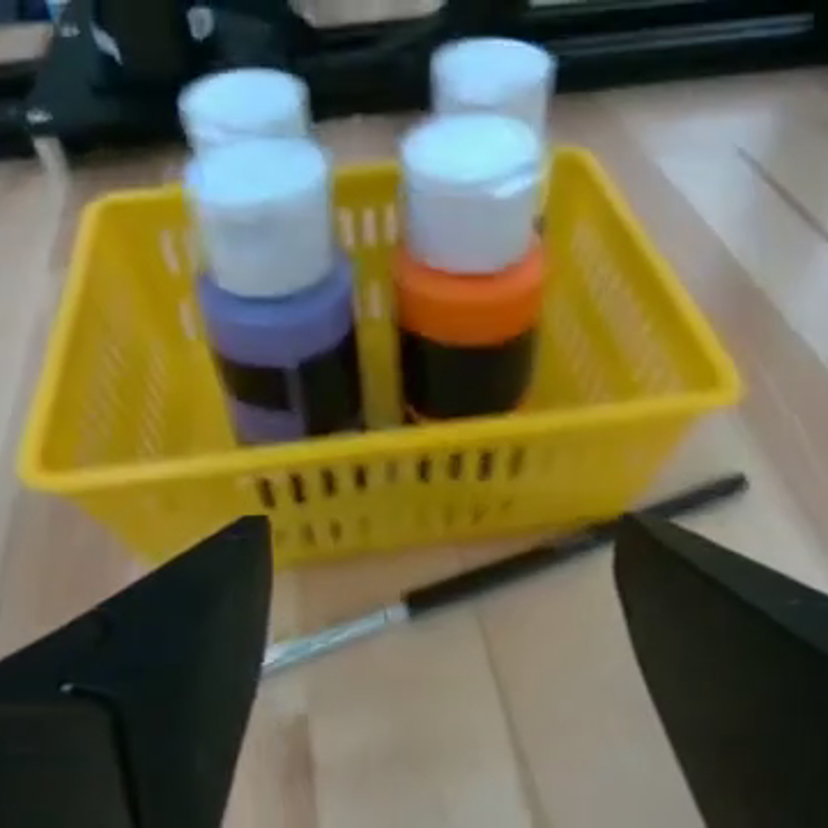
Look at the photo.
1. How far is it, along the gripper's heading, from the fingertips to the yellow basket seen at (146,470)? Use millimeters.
around 41 mm
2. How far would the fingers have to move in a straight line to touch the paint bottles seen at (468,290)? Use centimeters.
around 6.3 cm
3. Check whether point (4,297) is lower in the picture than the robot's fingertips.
no
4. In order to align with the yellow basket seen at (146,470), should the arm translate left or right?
left
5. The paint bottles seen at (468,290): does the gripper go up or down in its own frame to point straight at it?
up
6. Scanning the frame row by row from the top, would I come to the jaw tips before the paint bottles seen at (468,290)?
no
